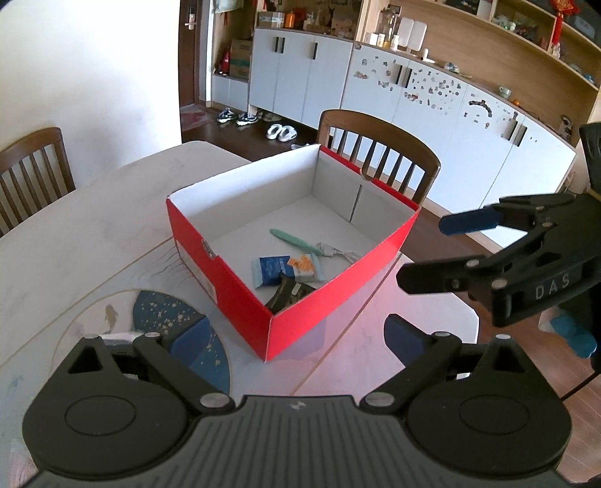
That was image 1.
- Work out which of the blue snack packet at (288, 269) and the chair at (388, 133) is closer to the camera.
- The blue snack packet
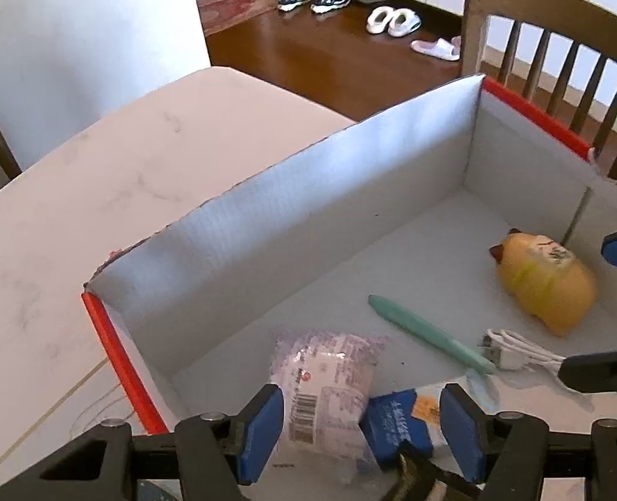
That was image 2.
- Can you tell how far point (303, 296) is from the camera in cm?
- 30.8 cm
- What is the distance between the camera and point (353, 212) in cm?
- 29.5 cm
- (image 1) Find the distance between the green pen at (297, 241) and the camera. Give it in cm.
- 42.8 cm
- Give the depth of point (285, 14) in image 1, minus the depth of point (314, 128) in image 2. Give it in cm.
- 134.8 cm
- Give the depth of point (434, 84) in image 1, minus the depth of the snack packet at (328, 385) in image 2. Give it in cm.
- 116.5 cm
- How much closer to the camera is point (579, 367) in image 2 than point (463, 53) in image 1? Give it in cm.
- 117.4 cm
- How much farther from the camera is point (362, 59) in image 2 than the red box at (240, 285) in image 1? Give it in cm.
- 165.6 cm
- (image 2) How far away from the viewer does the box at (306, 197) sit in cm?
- 25.9 cm
